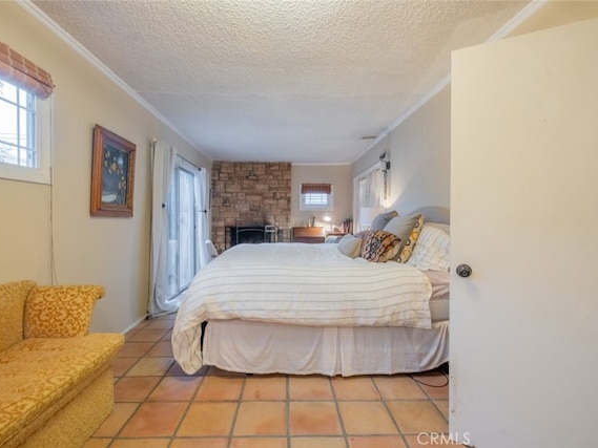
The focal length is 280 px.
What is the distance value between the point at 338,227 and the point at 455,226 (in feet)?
15.8

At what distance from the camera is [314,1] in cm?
156

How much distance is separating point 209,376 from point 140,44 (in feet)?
7.79

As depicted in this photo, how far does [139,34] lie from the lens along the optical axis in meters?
1.84

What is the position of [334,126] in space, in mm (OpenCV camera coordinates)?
(472, -1296, 3744)

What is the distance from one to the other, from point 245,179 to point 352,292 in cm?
475

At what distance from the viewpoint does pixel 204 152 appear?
17.2 feet

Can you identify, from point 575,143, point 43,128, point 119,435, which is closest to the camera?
point 575,143

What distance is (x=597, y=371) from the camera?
1107mm

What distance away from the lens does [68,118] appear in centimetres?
196

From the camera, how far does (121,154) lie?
2.54 m

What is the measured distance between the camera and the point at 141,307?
299 centimetres

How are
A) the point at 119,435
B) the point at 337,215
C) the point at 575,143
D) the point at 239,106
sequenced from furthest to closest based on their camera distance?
1. the point at 337,215
2. the point at 239,106
3. the point at 119,435
4. the point at 575,143

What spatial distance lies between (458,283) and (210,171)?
216 inches

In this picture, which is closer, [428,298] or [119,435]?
[119,435]

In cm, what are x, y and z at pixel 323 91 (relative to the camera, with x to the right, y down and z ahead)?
(23, -126, 268)

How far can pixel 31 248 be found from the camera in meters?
1.66

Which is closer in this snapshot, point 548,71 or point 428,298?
point 548,71

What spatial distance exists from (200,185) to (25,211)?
3.37 meters

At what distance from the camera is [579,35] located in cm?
114

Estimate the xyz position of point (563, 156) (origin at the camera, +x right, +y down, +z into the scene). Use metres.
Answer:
(1.07, -0.27, 1.15)

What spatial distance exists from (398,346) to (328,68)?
2175 mm

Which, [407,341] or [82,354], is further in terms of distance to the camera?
[407,341]
